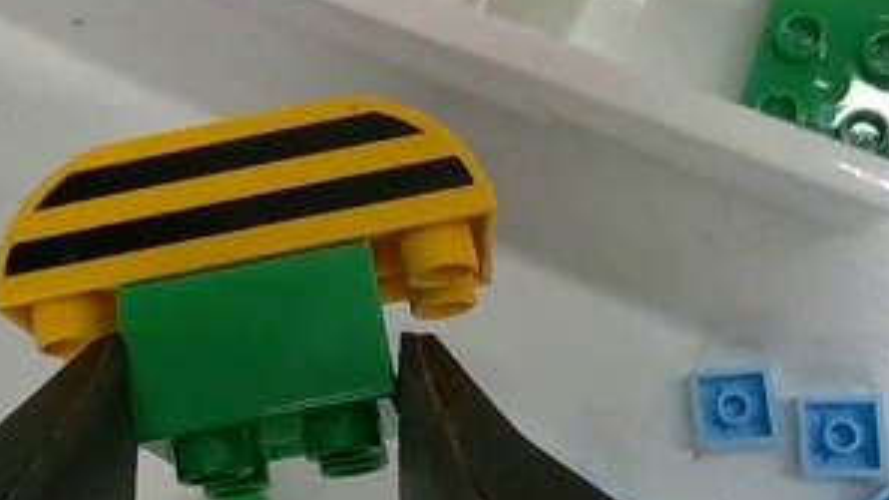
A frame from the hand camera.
Q1. In terms of width, is the light blue lego at pixel (734,402) larger than 3 centimeters?
A1. no

Q2. Is it left or right that the light blue lego at pixel (734,402) needs to move in order to be horizontally centred in the image?
A2. left

